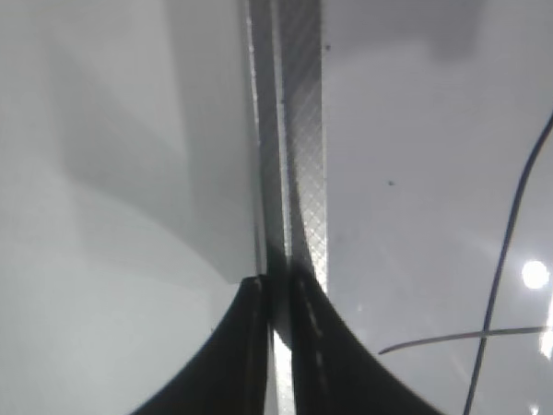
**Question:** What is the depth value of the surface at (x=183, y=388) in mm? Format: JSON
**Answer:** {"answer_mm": 72}

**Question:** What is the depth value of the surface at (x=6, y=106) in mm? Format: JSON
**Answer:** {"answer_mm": 139}

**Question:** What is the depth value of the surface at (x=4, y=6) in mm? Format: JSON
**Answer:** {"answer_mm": 129}

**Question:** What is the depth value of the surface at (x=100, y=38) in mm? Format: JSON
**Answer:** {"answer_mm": 136}

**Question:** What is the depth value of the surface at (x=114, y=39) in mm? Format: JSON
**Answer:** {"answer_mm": 137}

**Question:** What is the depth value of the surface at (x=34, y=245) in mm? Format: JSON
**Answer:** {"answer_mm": 160}

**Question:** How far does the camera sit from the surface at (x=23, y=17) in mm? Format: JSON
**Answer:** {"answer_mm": 131}

